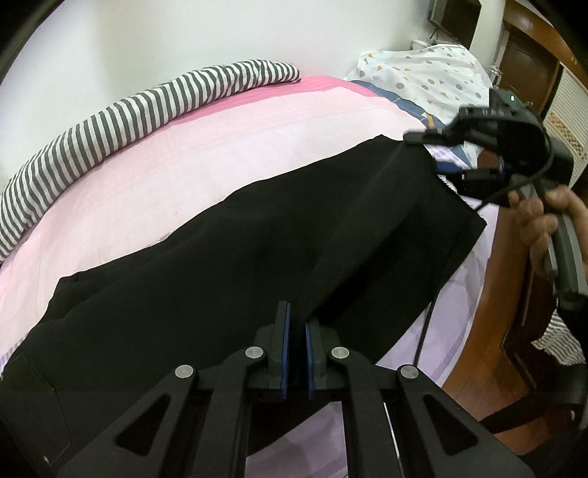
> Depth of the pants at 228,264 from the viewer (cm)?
16.6 centimetres
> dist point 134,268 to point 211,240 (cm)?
8.3 centimetres
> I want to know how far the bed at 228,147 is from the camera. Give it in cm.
31.2 centimetres
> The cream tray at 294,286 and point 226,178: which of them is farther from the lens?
no cream tray visible
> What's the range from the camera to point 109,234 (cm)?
22.0 centimetres
